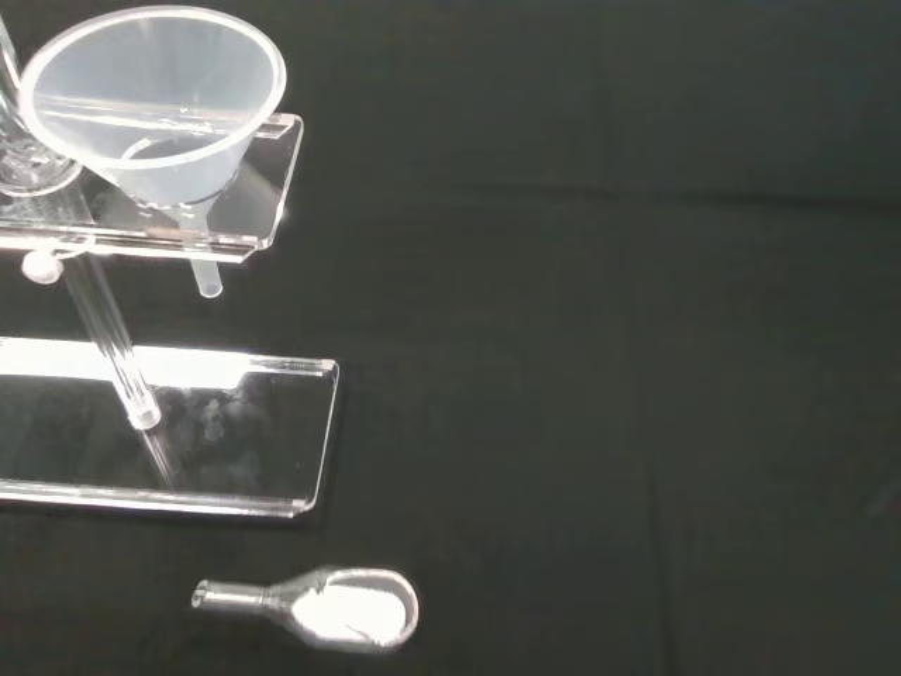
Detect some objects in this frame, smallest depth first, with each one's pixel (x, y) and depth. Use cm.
translucent plastic funnel: [165, 104]; 33.5 cm
clear acrylic stand: [106, 421]; 47.8 cm

